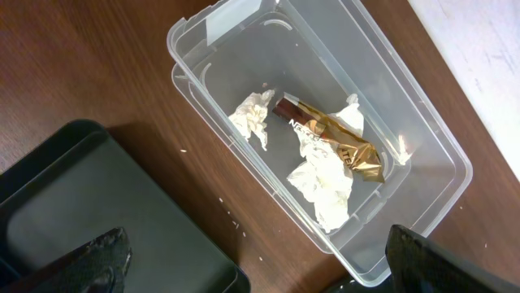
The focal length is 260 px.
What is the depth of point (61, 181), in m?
0.295
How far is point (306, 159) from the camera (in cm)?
34.7
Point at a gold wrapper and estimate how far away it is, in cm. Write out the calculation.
Pixel: (356, 150)
Opposite edges: (282, 98), (382, 172)
Apparent size = sqrt((382 - 282)^2 + (172 - 98)^2) = 124 px
True size: about 15.6 cm
Depth = focal length * true size / apparent size = 260 * 15.6 / 124 = 32.7 cm
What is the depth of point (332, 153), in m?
0.333
